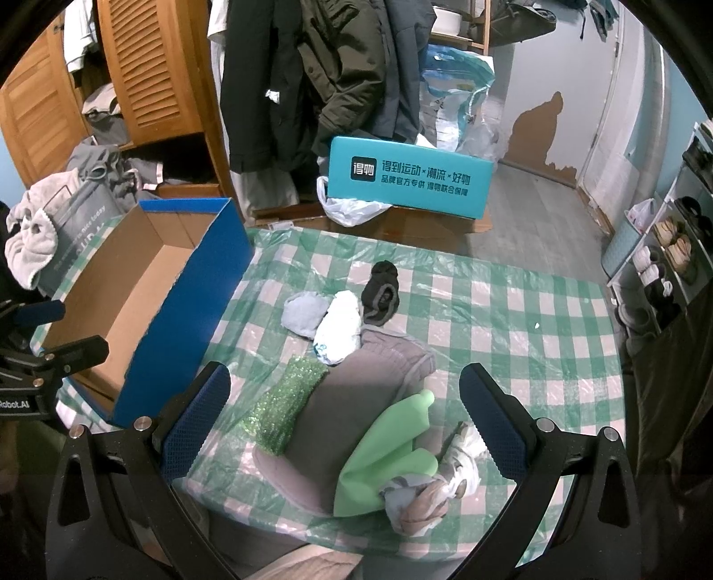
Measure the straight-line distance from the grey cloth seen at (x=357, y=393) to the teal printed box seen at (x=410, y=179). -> 44.0 centimetres.
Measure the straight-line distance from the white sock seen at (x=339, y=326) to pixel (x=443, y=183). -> 39.3 centimetres.
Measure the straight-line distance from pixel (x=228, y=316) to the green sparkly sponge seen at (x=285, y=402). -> 16.5 centimetres.
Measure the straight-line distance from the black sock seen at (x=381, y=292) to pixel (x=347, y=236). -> 13.0 centimetres.
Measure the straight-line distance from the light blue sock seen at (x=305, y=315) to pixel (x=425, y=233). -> 43.4 centimetres.
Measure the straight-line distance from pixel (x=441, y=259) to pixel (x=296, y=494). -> 35.2 centimetres.
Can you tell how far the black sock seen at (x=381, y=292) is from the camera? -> 32.1 centimetres.
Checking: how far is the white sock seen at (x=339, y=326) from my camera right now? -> 30.6 centimetres.
